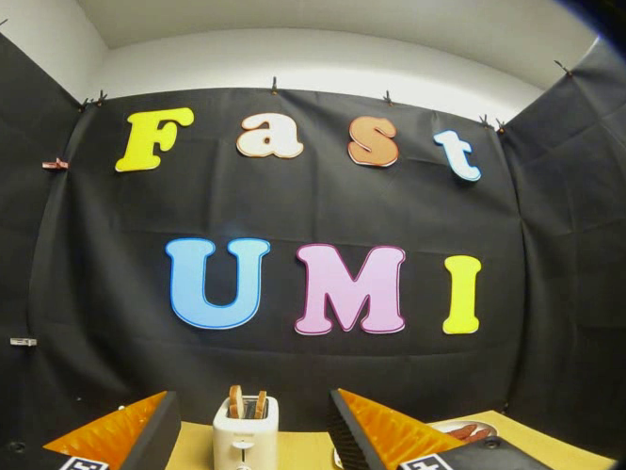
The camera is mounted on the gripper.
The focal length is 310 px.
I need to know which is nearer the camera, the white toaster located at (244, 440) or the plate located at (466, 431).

the white toaster

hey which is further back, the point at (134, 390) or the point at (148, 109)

the point at (148, 109)

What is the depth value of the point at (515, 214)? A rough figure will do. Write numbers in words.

one thousand one hundred twenty-nine millimetres

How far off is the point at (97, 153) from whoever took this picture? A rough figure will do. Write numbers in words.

nine hundred four millimetres

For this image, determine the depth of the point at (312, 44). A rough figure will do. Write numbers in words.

one thousand three hundred fifty-seven millimetres

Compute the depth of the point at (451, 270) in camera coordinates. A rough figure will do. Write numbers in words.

nine hundred seventy millimetres

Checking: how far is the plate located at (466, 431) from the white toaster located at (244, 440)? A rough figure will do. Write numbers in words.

five hundred seventy-seven millimetres

